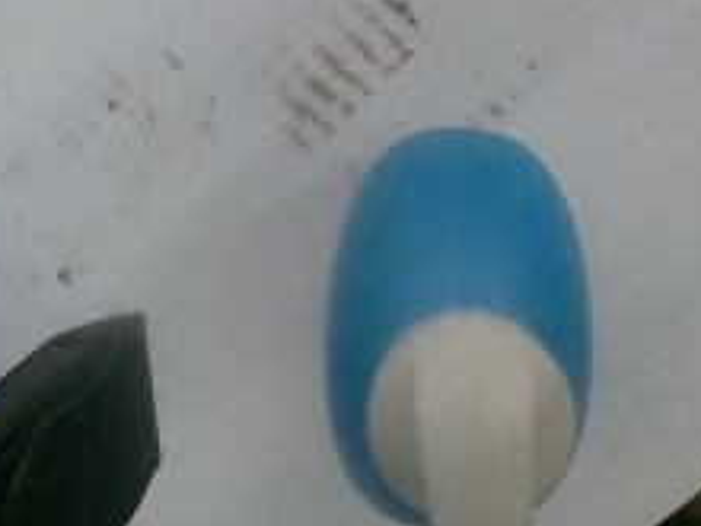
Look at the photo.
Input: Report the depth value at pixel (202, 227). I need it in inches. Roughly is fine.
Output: 12
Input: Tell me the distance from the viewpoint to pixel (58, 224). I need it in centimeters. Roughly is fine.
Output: 30
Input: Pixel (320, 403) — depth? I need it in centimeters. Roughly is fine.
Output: 30
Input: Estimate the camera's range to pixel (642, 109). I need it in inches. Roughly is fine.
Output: 11
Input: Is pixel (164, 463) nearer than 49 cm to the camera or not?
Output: Yes.
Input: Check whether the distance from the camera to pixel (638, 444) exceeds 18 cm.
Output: Yes.
